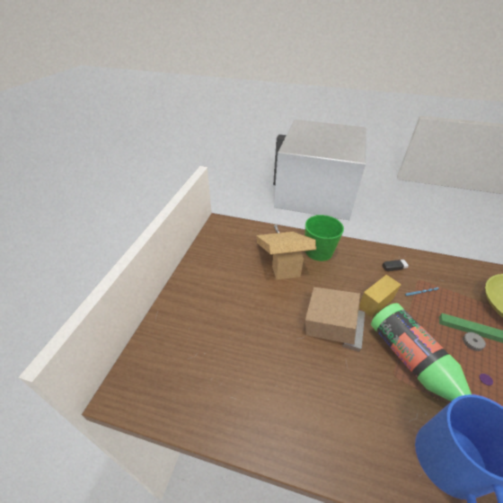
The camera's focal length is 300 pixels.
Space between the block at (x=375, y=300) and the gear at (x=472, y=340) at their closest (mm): 134
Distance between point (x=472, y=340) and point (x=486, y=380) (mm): 70
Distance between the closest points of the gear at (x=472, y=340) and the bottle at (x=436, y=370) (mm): 82
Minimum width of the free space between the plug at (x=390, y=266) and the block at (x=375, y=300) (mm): 60
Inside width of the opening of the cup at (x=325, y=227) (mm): 81
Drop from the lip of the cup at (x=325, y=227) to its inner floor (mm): 71
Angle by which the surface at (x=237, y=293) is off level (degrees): 0
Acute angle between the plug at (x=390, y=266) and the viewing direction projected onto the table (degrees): 81
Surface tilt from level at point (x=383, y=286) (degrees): 0
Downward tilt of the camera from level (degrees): 43
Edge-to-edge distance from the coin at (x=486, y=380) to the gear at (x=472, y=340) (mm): 43
